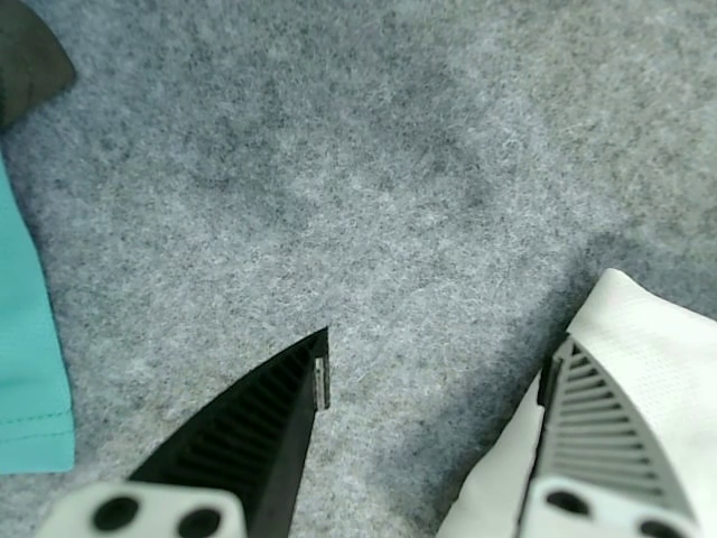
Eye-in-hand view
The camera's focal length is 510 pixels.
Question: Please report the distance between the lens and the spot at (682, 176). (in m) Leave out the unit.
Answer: 0.146

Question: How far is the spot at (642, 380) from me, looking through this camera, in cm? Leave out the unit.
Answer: 15.2

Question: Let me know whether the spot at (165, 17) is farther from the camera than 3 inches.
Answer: yes

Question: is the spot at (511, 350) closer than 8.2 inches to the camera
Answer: yes

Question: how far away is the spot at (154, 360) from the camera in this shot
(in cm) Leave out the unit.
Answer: 15.2

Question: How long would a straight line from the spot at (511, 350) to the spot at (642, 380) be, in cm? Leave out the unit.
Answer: 3.8

